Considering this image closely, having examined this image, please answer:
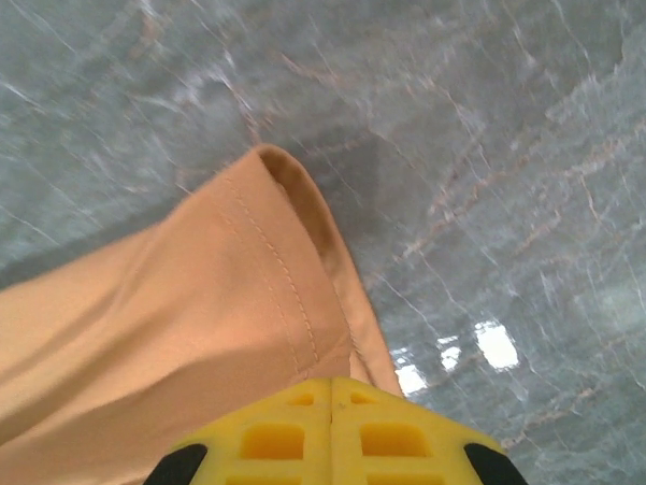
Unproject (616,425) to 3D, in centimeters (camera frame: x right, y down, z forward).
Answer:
(11.5, 7.1, 16.0)

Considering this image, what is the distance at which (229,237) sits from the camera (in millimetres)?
137

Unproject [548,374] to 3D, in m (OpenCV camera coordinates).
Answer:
(0.086, 0.050, 0.157)

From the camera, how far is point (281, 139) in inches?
5.67

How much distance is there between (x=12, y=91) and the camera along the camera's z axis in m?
0.144

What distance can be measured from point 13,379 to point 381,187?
0.481ft

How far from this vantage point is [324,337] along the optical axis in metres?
0.138

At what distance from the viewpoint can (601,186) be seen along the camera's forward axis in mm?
144

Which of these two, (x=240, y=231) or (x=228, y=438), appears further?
(x=240, y=231)

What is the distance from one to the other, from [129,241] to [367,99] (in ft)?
0.316

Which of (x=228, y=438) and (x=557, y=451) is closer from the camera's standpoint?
(x=228, y=438)

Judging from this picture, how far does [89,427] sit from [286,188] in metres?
0.111

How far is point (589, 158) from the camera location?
14.2cm

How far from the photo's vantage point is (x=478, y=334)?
0.155m

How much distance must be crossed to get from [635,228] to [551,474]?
0.334 ft

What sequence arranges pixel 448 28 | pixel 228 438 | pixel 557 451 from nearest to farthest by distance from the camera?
1. pixel 228 438
2. pixel 448 28
3. pixel 557 451

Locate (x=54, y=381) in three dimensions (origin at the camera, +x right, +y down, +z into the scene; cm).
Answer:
(-9.4, 4.8, 14.8)

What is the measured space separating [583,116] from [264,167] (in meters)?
0.109

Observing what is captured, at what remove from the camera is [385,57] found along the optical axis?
0.138 m

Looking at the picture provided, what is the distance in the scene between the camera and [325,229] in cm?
14.8

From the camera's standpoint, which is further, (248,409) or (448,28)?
(448,28)

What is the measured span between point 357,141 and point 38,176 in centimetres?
11.3

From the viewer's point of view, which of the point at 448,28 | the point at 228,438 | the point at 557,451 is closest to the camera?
the point at 228,438
